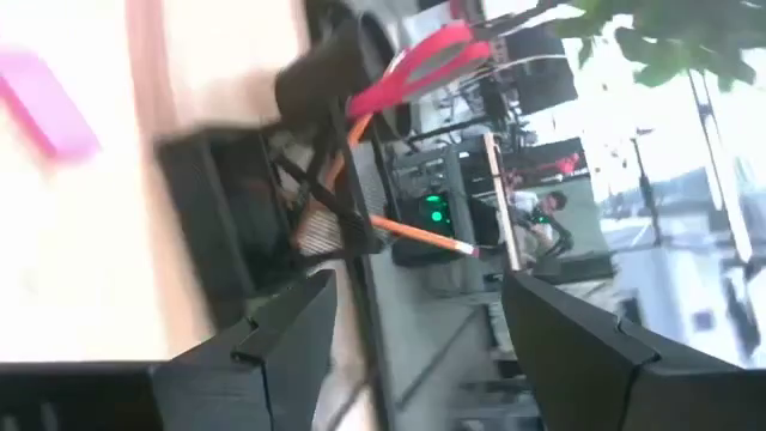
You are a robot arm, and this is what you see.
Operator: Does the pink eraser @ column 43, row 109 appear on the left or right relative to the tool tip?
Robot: Left!
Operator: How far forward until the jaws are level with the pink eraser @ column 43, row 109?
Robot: Estimated 84 millimeters.
